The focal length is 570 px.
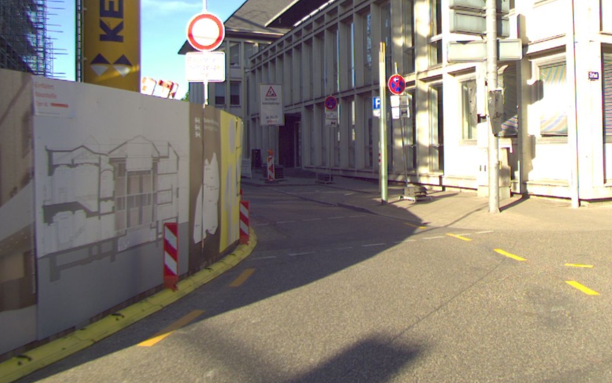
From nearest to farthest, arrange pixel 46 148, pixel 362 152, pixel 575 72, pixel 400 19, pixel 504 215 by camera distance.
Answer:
1. pixel 46 148
2. pixel 504 215
3. pixel 575 72
4. pixel 400 19
5. pixel 362 152

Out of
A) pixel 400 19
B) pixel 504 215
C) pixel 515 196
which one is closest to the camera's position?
pixel 504 215

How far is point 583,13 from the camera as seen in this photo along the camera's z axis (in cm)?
1317

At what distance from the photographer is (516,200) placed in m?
14.9

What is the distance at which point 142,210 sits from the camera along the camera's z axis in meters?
6.04

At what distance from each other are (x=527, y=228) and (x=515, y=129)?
646 centimetres

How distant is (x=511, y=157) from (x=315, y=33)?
18.2 meters

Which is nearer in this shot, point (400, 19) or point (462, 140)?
point (462, 140)

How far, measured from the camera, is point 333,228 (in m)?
11.4

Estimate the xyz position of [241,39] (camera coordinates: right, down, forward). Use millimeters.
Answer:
(-5477, -12619, 49394)

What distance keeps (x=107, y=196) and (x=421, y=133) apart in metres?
16.9

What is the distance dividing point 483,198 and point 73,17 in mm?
17784

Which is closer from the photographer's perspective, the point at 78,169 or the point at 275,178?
the point at 78,169

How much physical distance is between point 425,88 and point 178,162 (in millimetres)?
15848

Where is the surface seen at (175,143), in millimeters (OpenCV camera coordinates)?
(-1462, -523, 6631)

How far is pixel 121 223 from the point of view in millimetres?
5643

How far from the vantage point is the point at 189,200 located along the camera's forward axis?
6.99m

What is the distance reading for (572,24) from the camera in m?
13.3

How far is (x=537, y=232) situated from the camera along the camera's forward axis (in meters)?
10.1

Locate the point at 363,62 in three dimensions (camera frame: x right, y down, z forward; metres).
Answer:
(2.70, -5.78, 26.39)

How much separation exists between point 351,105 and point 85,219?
24.0 metres

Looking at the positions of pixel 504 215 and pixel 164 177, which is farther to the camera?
pixel 504 215

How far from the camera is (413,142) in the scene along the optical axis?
22.1m
